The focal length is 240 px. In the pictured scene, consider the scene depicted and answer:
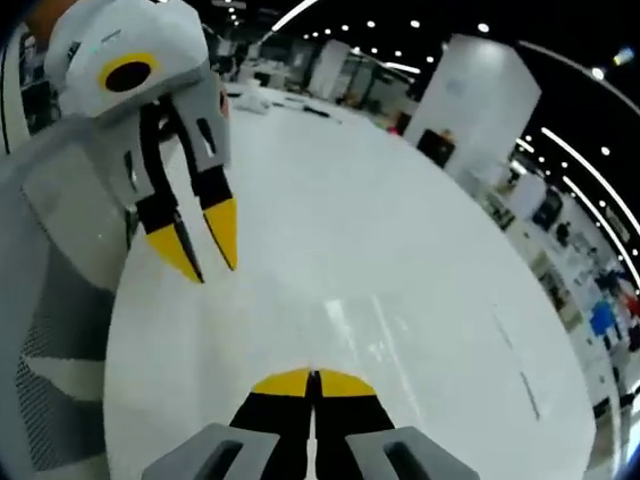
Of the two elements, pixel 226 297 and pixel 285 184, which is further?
pixel 285 184

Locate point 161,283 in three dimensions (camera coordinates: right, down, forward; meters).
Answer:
(-0.155, 0.041, 0.196)

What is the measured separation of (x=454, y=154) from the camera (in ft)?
6.993

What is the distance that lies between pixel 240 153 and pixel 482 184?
9.290 feet

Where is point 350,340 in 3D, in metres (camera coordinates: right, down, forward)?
(0.032, 0.103, 0.230)

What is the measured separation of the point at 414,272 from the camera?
359 millimetres

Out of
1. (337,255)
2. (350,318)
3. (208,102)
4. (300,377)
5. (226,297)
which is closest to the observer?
(300,377)

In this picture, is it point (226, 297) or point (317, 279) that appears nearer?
point (226, 297)

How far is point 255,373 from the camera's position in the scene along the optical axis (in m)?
0.173

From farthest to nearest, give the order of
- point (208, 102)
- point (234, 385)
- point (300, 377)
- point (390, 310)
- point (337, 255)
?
1. point (337, 255)
2. point (390, 310)
3. point (234, 385)
4. point (208, 102)
5. point (300, 377)

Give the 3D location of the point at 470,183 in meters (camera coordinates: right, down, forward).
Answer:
(1.735, -0.673, 2.330)

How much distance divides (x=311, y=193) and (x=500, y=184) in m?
2.475

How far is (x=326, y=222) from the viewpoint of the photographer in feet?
1.206

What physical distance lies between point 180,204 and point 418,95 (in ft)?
11.550

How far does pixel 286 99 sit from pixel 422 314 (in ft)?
3.869

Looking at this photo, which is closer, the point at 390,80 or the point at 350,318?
the point at 350,318

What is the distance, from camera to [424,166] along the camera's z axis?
99.8cm

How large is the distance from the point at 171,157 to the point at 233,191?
15.9 centimetres

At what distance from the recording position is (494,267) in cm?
52.0

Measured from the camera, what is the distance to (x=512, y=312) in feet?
1.312

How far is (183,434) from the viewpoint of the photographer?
0.111 m

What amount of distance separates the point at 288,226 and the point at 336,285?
10.8 cm

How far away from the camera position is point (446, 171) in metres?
2.272
